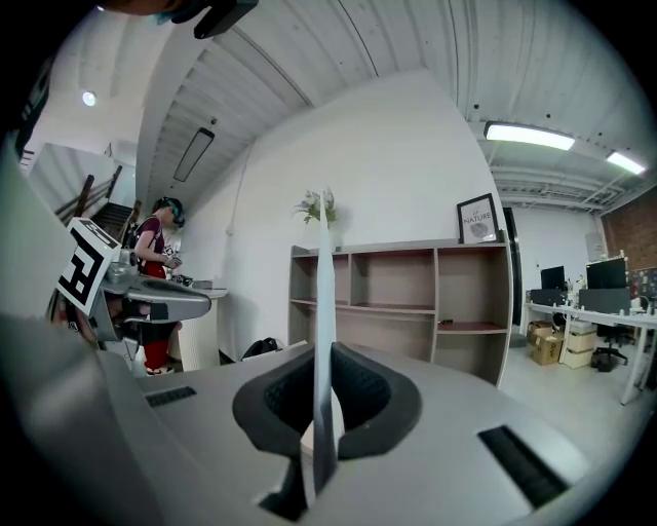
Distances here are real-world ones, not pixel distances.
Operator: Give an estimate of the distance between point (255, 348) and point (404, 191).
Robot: 1243 mm
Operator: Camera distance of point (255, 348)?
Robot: Estimated at 863 mm.
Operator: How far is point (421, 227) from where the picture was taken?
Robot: 627 mm, roughly.
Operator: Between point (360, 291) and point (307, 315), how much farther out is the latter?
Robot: Looks like 154 mm.
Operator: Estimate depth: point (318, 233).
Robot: Close to 894 mm.
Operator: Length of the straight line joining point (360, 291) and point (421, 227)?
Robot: Best guess: 399 mm.
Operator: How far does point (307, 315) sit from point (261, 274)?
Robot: roughly 519 mm
